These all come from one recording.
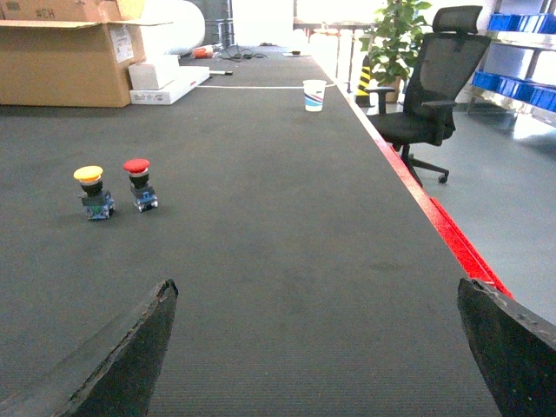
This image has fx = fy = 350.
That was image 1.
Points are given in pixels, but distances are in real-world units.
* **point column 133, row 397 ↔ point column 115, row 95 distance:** 124.1 cm
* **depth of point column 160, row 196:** 61.8 cm
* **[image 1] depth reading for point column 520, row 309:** 8.4 cm
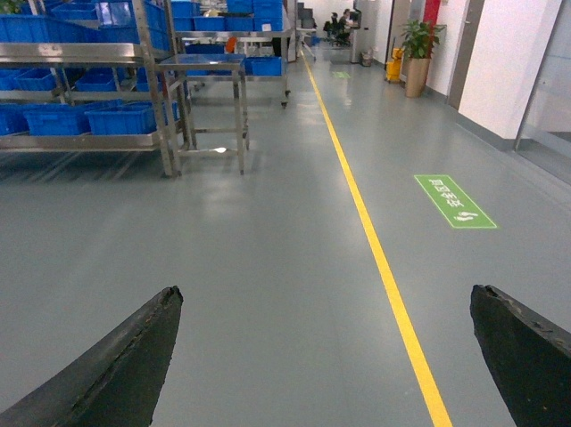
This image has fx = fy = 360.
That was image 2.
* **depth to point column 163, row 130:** 249.2 cm
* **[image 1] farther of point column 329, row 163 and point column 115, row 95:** point column 115, row 95
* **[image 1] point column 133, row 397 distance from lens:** 7.8 cm
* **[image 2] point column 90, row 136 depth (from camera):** 234.4 cm
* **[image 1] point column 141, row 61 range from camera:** 121.2 cm
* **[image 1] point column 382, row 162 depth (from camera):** 78.3 cm
